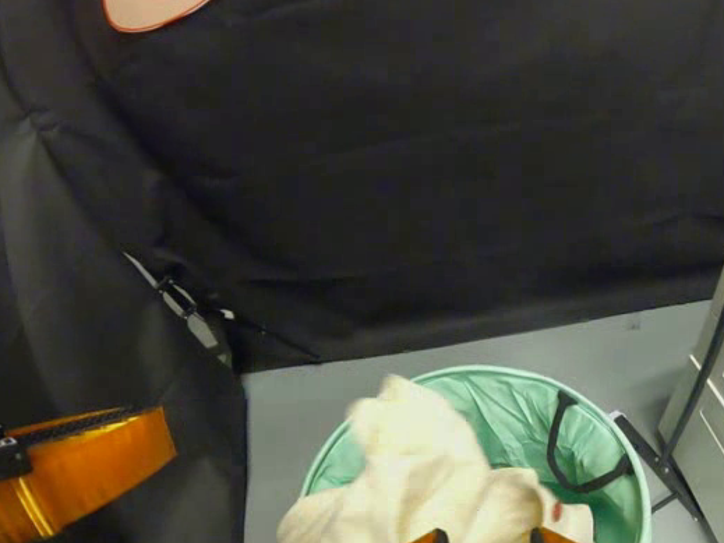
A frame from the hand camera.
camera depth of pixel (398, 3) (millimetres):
637
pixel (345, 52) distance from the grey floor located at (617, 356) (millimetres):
906
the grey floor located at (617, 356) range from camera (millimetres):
859
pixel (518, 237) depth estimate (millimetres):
877
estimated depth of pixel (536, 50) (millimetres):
654
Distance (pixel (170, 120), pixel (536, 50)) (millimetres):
690
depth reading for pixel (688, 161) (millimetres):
720
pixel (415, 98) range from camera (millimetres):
735
